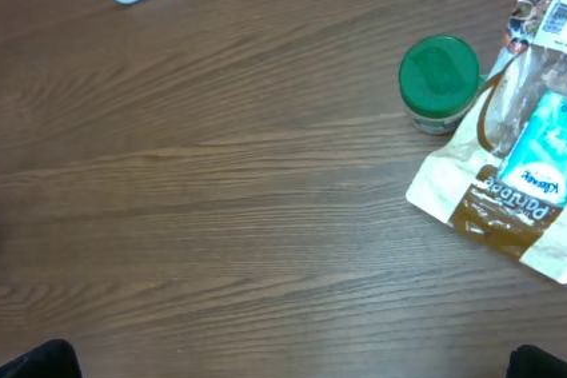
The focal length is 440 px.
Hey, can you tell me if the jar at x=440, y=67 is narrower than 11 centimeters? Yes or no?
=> Yes
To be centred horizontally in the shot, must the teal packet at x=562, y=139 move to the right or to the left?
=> left
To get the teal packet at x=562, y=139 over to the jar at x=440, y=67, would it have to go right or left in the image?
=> left
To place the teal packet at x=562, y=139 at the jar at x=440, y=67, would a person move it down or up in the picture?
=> up
